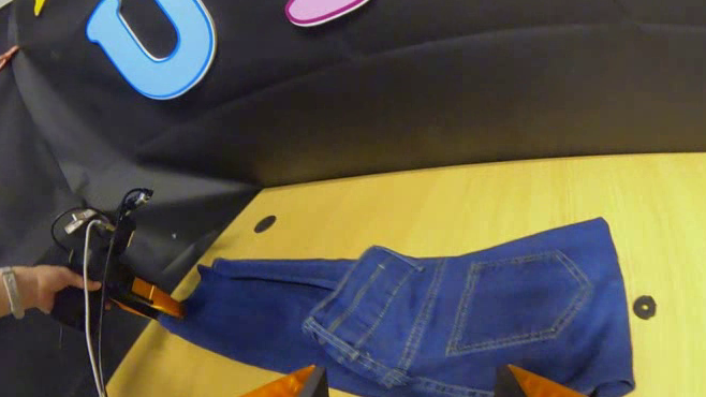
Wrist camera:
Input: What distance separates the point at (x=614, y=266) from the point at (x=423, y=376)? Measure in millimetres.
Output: 197 millimetres.
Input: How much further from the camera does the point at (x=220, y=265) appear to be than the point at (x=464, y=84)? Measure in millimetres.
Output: 177 millimetres.
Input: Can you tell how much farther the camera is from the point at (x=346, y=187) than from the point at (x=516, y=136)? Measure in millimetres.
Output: 223 millimetres.
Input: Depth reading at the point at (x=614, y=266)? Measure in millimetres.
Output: 226 millimetres.
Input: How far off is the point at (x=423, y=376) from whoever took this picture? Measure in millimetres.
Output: 241 millimetres.
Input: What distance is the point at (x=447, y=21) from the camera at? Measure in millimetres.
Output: 337 millimetres.
